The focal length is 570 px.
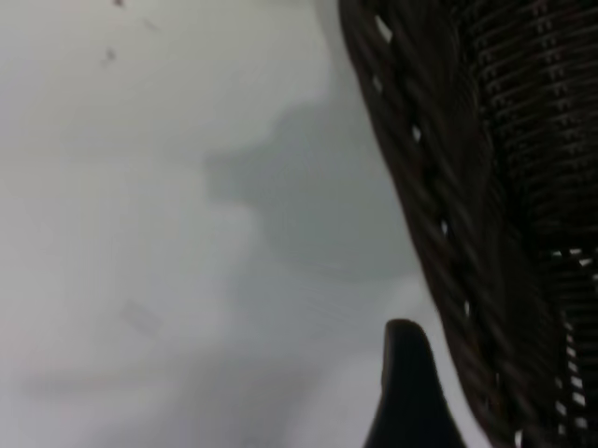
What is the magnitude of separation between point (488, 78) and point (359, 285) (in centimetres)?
10.1

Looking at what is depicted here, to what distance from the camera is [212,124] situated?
238mm

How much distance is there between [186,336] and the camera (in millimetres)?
270

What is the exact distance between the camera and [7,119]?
24.4 centimetres

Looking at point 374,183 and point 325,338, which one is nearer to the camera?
point 374,183

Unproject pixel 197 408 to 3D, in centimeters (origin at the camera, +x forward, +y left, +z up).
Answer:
(28.2, 5.3, -8.7)

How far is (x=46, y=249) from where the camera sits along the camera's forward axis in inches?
10.28

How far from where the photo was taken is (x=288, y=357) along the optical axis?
0.882ft

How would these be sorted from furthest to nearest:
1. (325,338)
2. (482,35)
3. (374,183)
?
(325,338) > (374,183) > (482,35)

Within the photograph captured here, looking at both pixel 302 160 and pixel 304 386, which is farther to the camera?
pixel 304 386

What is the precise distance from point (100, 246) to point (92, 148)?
0.04 meters

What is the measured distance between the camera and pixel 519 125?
22.9 centimetres

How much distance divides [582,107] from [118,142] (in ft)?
0.62

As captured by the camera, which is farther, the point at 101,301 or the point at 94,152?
the point at 101,301

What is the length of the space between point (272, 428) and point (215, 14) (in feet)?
0.63

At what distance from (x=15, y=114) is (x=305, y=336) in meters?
0.16

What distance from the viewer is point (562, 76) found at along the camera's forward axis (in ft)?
0.73

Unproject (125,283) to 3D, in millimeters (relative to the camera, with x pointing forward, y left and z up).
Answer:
(263, 82, -24)

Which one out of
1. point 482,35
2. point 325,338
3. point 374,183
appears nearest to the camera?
point 482,35

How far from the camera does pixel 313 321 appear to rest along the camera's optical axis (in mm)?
262

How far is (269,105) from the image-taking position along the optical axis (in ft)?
0.77

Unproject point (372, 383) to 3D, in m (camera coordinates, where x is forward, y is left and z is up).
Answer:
(0.270, -0.031, -0.072)

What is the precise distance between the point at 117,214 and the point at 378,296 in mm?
122
